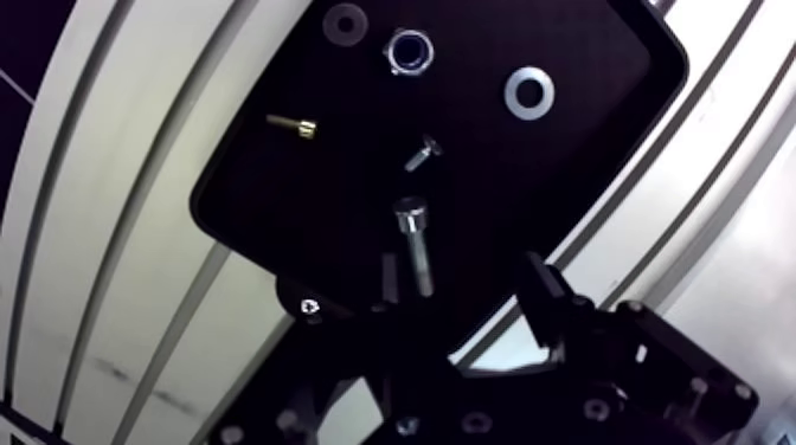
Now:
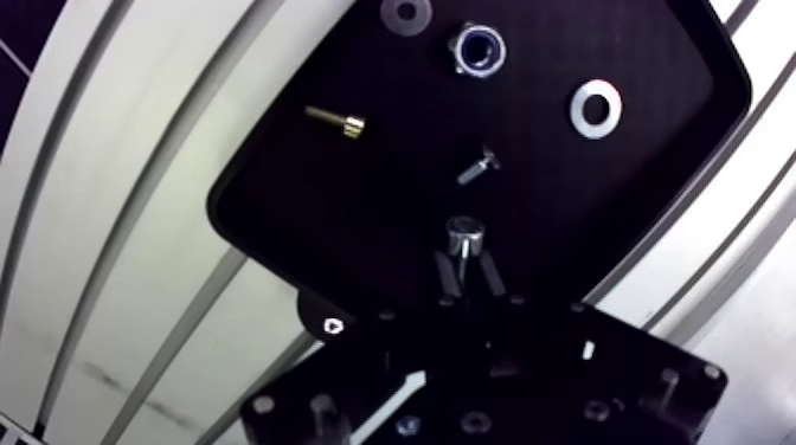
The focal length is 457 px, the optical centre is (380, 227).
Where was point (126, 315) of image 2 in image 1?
[130, 310]
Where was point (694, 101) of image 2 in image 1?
[632, 76]
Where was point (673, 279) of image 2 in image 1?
[634, 249]
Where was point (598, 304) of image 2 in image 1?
[563, 274]
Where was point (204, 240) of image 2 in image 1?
[193, 235]
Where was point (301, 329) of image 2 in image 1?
[282, 311]
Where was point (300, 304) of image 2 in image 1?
[278, 289]
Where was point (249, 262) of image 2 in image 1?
[232, 253]
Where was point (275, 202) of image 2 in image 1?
[249, 199]
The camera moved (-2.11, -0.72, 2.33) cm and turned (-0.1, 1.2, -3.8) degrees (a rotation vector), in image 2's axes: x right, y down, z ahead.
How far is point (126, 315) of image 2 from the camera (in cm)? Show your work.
In image 1: (130, 310)
Lens distortion: too large to triangulate
Depth by eye ≈ 19.8 cm
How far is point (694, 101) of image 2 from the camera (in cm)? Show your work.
In image 1: (632, 76)
Lens distortion: too large to triangulate
Depth by eye ≈ 16.4 cm
